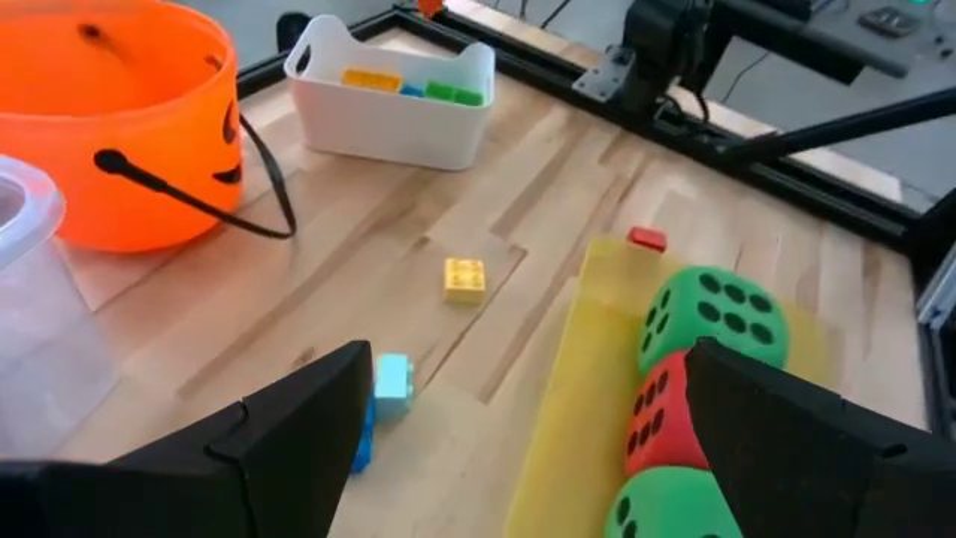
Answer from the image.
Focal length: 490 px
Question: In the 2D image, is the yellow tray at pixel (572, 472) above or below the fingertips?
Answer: The yellow tray at pixel (572, 472) appears below the fingertips in the 2D image.

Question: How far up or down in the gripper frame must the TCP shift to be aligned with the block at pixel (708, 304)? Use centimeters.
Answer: It's 7.8cm down.

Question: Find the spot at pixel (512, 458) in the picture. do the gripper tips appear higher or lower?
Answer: The gripper tips are higher in the picture.

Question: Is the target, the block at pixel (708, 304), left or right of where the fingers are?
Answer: Going by the photo, right.

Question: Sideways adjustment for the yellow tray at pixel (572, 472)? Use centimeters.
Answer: Approximately 5.0cm to the right.

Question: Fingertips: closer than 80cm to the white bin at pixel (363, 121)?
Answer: Yes.

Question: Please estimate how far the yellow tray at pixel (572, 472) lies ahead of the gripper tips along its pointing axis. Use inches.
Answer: 6.4in.

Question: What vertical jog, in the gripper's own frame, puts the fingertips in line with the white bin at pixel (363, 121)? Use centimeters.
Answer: Go 3.4cm up.

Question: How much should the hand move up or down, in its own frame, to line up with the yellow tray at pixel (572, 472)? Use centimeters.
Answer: Shift 18.1cm down.

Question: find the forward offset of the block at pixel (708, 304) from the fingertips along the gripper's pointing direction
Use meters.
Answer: Something like 0.210m.

